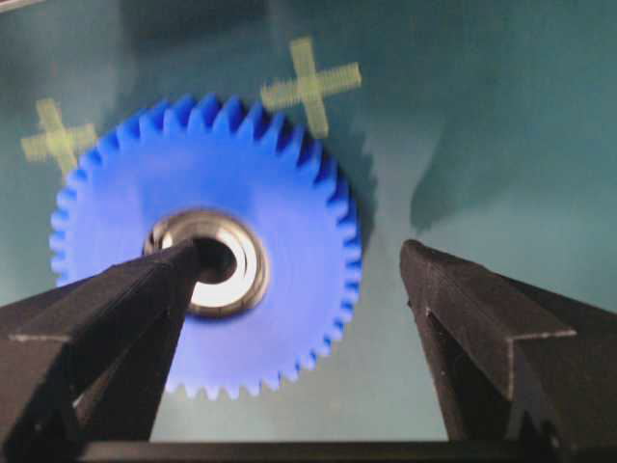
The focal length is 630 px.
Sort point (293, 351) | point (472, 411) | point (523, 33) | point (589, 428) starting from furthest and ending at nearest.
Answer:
1. point (293, 351)
2. point (523, 33)
3. point (472, 411)
4. point (589, 428)

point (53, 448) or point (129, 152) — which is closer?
point (53, 448)

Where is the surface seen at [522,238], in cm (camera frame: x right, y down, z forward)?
(6.2, -0.1, 18.0)

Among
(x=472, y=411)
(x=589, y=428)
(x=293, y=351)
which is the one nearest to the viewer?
(x=589, y=428)

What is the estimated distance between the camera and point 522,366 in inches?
3.50

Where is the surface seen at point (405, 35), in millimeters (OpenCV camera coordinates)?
(26, -52, 159)

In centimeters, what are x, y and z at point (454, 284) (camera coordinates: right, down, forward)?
(2.8, 0.8, 11.8)

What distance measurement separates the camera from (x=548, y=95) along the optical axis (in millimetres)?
163

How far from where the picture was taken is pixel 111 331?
10.1 cm

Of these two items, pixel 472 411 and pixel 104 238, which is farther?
pixel 104 238

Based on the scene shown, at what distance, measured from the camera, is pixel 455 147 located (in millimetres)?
170

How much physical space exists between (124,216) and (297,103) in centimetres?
5.5

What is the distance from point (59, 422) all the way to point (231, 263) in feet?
0.303

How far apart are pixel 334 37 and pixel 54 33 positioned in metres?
0.074

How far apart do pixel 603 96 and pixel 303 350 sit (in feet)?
0.342

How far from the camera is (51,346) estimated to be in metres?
0.087

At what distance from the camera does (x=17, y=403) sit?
0.256 feet

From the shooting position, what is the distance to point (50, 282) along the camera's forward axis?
198 millimetres

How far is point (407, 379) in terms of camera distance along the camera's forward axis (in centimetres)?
20.3

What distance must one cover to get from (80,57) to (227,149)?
1.97 inches

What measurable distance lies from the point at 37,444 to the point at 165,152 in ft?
0.300

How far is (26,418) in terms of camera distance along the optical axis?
7.8 centimetres

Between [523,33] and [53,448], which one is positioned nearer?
[53,448]
